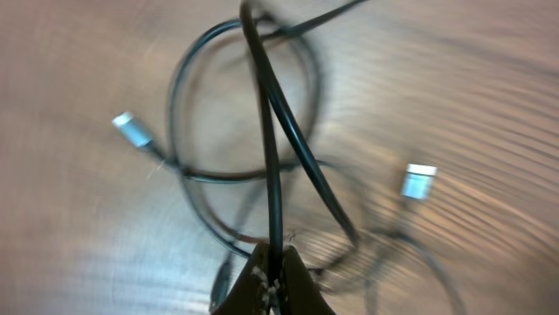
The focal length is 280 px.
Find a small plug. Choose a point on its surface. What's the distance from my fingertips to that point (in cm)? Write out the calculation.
Where the fingertips would meet: pixel (277, 258), depth ~ 9.5 cm
Small plug: pixel (420, 174), depth ~ 22.7 cm
Ahead = object depth - fingertip depth = 22.7 - 9.5 = 13.2 cm
Right of the fingertips ~ 11.3 cm
Down from the fingertips ~ -2.1 cm
Total distance = sqrt(ahead**2 + right**2 + down**2) = sqrt(13.2**2 + 11.3**2 + (-2.1)**2) = 17.5 cm
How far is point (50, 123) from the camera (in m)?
0.203
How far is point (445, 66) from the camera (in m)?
0.209
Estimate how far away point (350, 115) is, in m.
0.213
